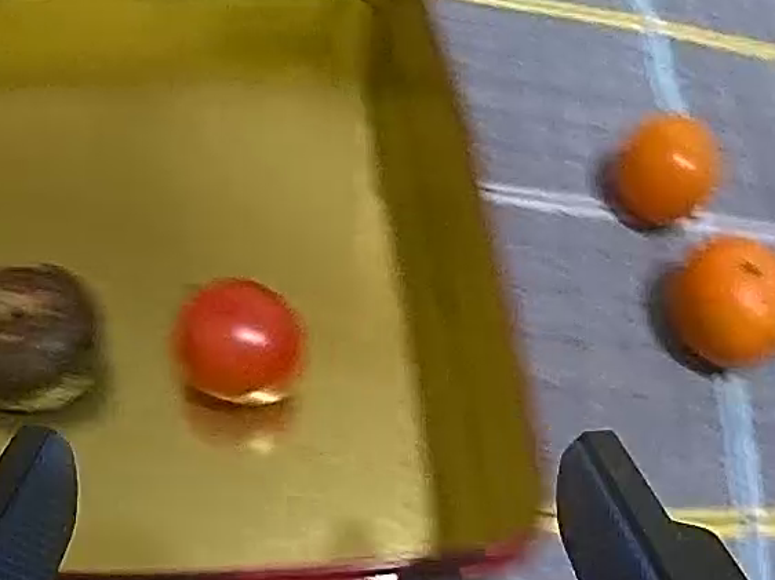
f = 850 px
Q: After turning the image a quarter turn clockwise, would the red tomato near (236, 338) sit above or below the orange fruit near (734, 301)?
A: above
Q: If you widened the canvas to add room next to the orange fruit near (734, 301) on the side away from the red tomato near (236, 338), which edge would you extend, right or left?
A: right
